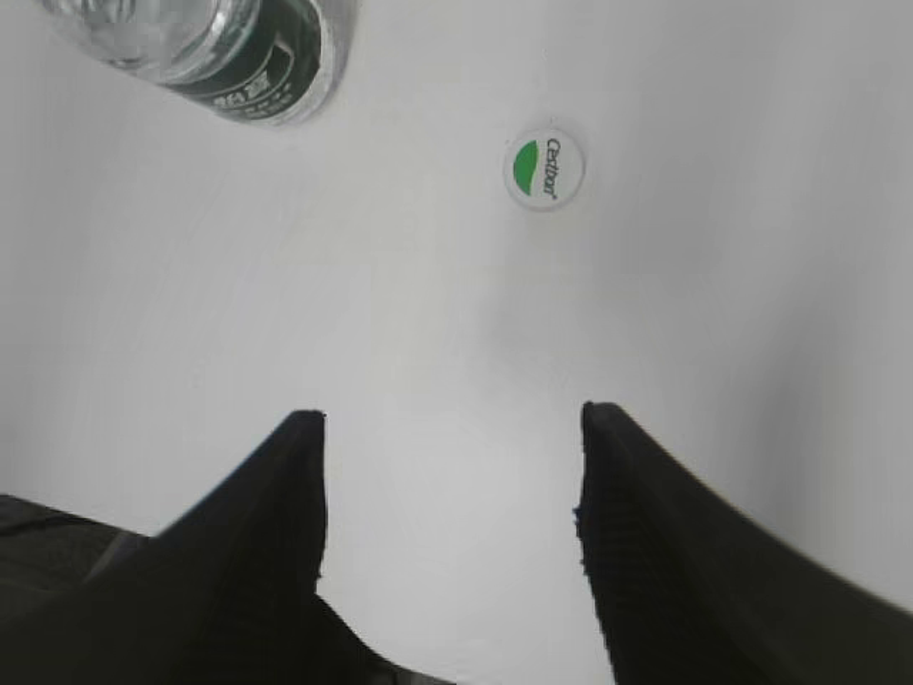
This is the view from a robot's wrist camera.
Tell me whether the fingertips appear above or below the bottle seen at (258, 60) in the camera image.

below

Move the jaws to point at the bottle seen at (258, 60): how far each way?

left: 6.0 centimetres; up: 5.4 centimetres

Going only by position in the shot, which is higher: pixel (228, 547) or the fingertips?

the fingertips

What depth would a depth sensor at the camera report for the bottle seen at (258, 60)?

23.0 centimetres

